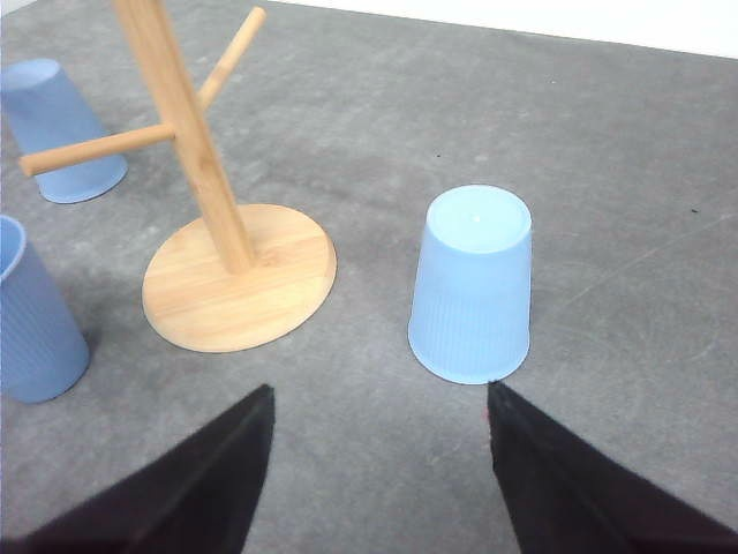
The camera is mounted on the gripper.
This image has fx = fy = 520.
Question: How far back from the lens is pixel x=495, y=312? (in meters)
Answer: 0.298 meters

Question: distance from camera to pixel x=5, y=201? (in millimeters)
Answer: 504 millimeters

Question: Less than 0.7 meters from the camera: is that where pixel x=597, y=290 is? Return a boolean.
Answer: True

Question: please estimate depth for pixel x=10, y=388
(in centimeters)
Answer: 33.0 centimeters

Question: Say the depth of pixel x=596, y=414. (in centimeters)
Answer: 32.0 centimeters

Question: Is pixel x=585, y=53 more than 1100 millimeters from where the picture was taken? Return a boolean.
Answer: False

